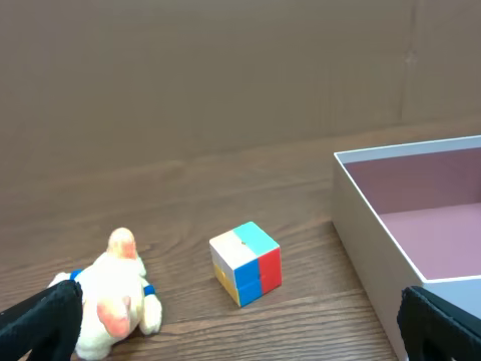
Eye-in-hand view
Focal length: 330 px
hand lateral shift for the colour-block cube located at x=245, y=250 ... 0.003 m to the right.
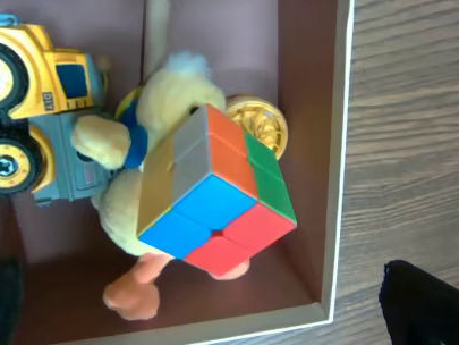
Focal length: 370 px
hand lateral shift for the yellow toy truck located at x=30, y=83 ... 0.082 m to the left.
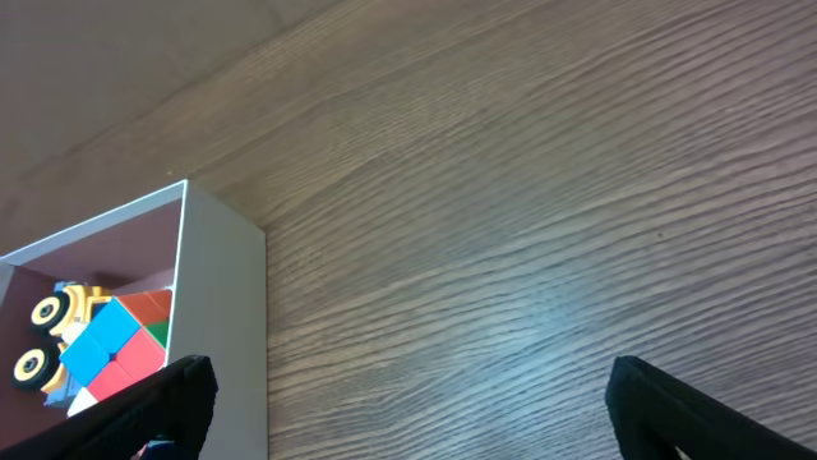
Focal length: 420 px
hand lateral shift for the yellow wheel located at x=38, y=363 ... 0.272 m to the left.
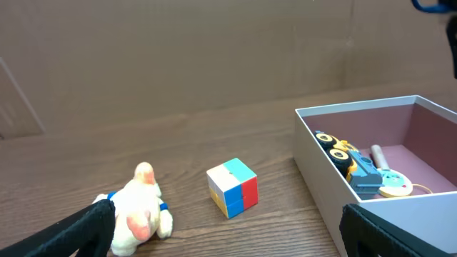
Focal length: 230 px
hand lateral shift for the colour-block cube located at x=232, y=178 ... 0.005 m to the right.
